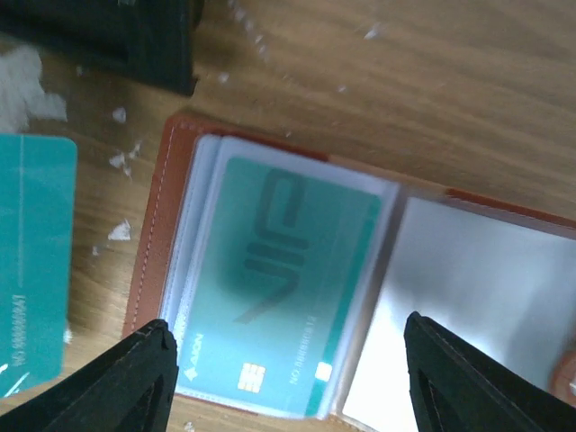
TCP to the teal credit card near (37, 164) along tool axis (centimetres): 1.5
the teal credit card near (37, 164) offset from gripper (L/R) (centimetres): 6.5 left
